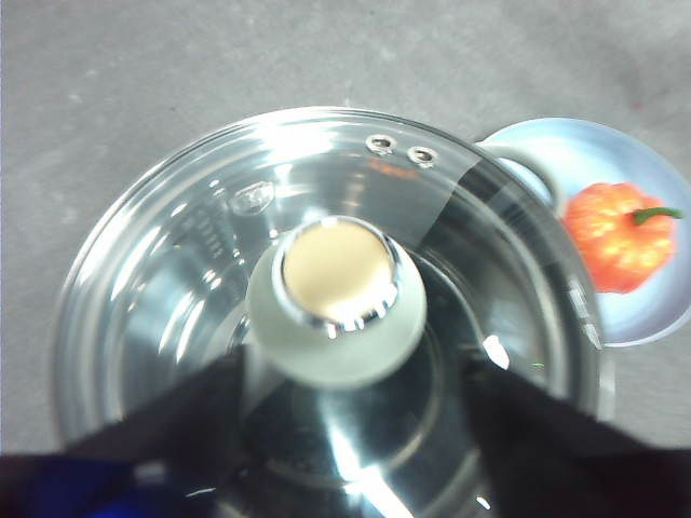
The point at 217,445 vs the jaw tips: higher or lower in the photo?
lower
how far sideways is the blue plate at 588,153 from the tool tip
right 21.2 cm
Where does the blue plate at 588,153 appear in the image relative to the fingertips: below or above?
above
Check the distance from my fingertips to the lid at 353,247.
approx. 5.1 cm
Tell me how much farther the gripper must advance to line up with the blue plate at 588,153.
approx. 33.4 cm
